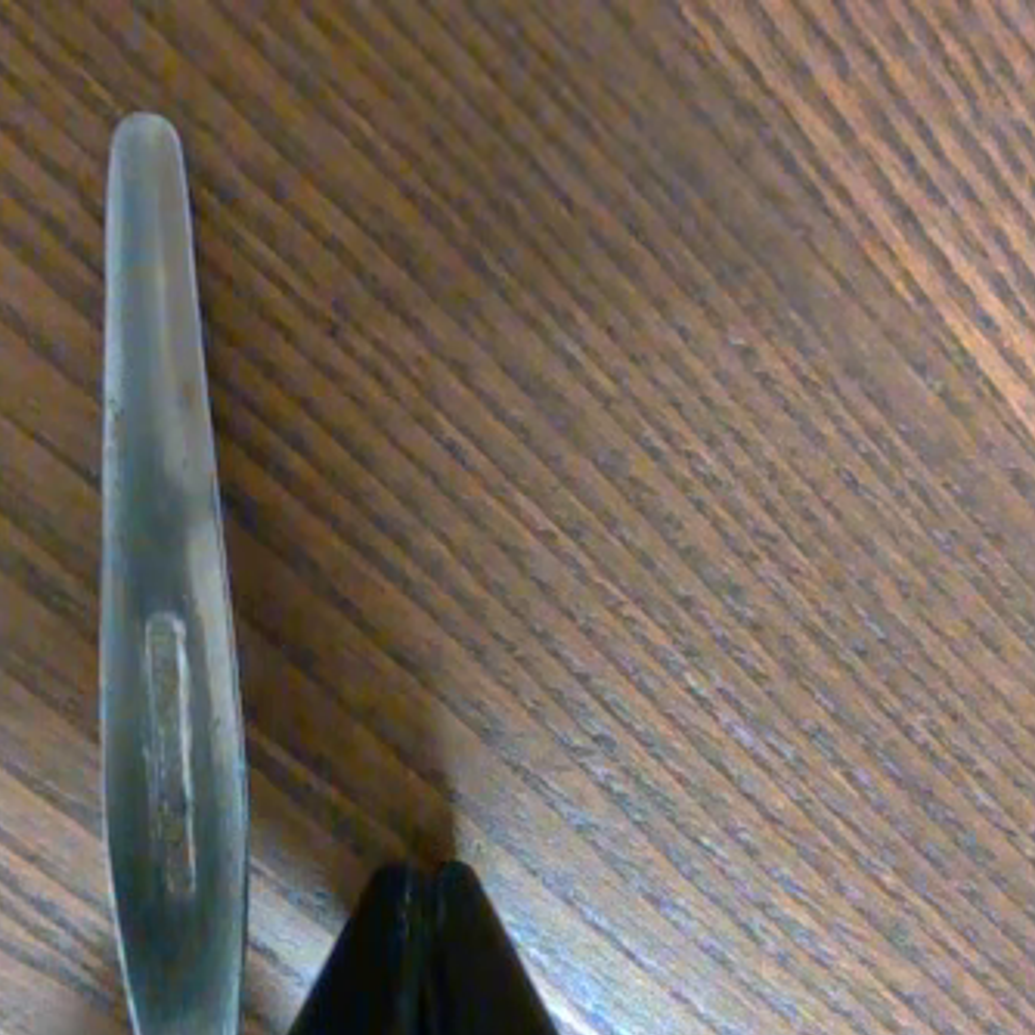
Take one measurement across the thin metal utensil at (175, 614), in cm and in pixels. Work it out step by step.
Physical size: about 1.1 cm
Edge pixels: (105, 619), (231, 611)
Apparent size = sqrt((231 - 105)^2 + (619 - 611)^2) = 126 px
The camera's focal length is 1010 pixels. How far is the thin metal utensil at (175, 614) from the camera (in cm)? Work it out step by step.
Depth = focal length * physical size / apparent size = 1010 * 1.1 / 126 = 8.8 cm
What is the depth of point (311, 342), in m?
0.086
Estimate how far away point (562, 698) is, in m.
0.096
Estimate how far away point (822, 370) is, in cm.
9.4
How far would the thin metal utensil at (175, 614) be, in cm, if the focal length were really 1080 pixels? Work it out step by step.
Depth = focal length * physical size / apparent size = 1080 * 1.1 / 126 = 9.4 cm
